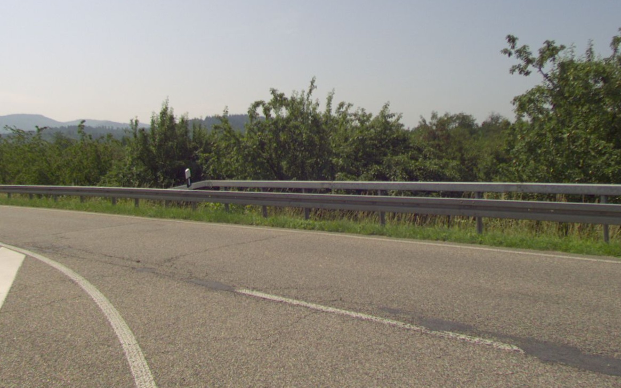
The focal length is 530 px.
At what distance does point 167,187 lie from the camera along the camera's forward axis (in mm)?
21943

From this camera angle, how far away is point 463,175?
60.9 feet

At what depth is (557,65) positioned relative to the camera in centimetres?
1421

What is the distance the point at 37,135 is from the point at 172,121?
13.3 metres

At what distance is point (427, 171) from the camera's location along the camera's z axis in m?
17.5

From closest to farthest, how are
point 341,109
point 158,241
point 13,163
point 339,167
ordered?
point 158,241
point 339,167
point 341,109
point 13,163

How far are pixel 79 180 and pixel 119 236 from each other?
20.9m

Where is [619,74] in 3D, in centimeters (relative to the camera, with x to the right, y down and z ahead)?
(685, -259, 1195)

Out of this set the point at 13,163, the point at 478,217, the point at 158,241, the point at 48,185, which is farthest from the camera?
the point at 13,163

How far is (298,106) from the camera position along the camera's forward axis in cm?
1806

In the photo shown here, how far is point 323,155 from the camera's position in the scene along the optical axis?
17362mm

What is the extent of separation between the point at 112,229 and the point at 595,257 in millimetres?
10570

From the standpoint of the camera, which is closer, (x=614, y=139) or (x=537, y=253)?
(x=537, y=253)

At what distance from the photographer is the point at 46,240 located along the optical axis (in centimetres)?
1157

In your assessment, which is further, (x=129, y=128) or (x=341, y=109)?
(x=129, y=128)

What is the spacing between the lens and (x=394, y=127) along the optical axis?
1980 cm

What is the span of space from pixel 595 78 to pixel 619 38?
12.3 feet

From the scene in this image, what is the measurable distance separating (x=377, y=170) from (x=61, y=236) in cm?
941

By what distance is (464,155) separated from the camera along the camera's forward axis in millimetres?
31782

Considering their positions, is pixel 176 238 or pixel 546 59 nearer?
pixel 176 238

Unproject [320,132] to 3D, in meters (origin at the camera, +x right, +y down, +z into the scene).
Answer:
(0.32, -2.03, 18.04)

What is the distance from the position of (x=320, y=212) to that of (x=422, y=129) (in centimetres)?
2333

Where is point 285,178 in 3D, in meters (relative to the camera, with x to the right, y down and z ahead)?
(-0.88, -0.54, 18.86)
